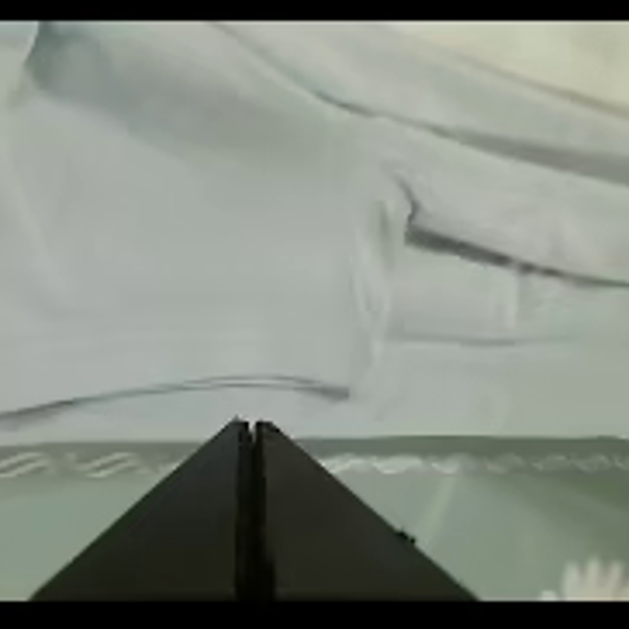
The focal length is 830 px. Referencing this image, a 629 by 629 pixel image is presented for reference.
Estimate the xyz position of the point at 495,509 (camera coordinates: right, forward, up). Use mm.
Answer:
(89, 415, -97)

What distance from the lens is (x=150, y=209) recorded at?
30.4 centimetres

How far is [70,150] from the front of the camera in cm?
28.5

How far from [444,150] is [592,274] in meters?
0.121

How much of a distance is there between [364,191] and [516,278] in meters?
0.102

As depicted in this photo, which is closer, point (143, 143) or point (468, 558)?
point (143, 143)

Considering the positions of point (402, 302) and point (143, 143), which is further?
point (402, 302)

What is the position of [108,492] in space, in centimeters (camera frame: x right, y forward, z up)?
(-7.5, 30.0, -6.5)

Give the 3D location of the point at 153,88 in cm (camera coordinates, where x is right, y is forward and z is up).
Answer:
(-5.9, 30.2, 8.3)

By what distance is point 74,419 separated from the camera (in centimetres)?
29.1

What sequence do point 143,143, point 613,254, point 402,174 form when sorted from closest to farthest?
1. point 143,143
2. point 402,174
3. point 613,254

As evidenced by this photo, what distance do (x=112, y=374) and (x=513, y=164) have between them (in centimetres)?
22.2

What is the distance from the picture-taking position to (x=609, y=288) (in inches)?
17.88

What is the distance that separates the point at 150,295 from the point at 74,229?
0.122ft

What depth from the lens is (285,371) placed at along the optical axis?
341 mm

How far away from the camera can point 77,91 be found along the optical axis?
286 mm

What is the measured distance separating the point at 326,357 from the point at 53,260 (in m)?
0.123

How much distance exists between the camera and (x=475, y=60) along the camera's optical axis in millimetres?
389

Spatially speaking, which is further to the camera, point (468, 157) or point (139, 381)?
point (468, 157)

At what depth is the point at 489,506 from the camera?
41.2 cm

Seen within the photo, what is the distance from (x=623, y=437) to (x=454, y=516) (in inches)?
5.07

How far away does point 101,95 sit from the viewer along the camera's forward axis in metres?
0.291

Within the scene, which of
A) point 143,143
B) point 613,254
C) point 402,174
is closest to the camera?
point 143,143
